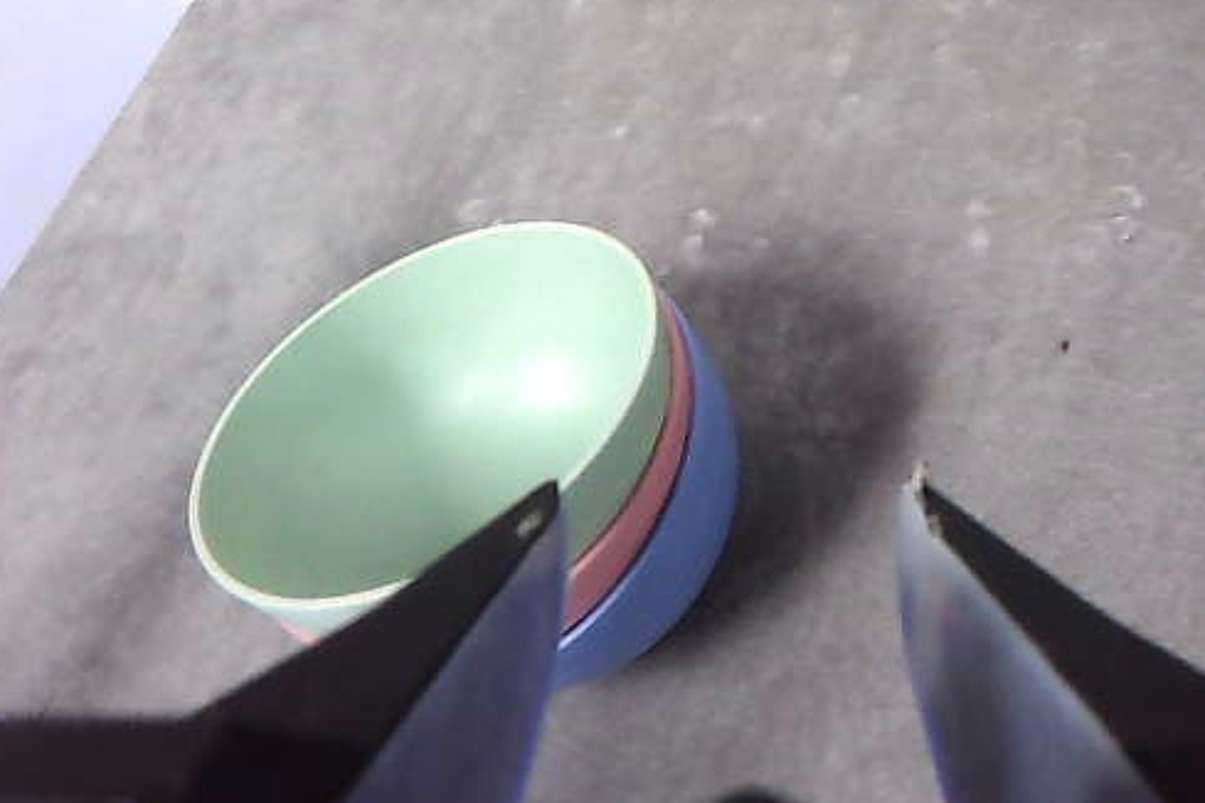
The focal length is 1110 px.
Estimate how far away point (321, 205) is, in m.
0.63
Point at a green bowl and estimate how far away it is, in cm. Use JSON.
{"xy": [432, 410], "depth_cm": 39.8}
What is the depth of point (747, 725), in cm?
35.2
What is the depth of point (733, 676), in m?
0.36
